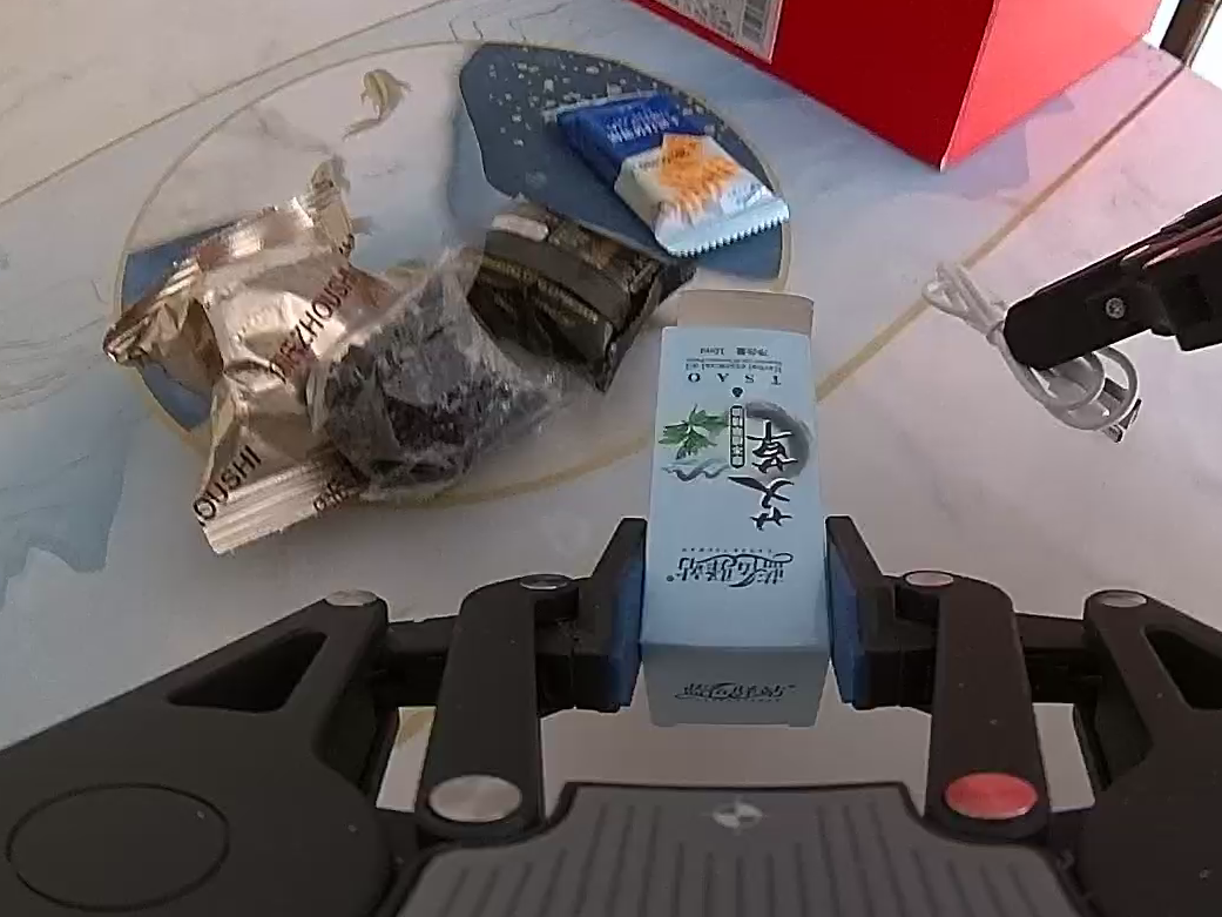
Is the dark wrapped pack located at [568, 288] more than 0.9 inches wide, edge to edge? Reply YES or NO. YES
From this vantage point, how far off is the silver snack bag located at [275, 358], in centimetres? Its depth is about 20.3 centimetres.
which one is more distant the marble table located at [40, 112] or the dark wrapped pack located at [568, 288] The marble table is farther.
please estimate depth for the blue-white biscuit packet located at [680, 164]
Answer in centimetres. I'd say 31.6 centimetres.
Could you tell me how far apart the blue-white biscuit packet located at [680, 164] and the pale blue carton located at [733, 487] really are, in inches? Roughly 7.8 inches.
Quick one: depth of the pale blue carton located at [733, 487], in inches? 5.4 inches.
